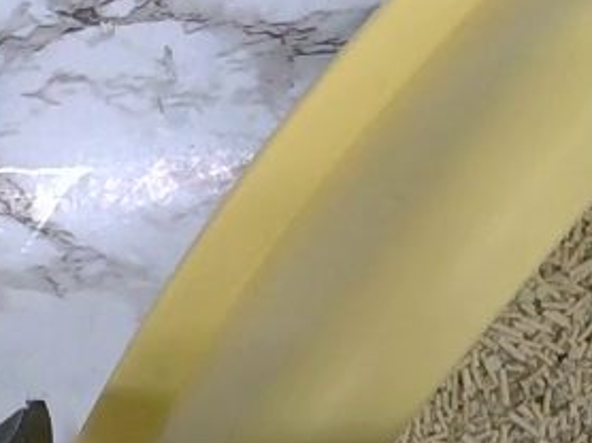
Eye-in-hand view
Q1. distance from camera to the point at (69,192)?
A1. 9.5 inches.

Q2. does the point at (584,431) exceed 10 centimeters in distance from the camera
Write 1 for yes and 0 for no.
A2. 1

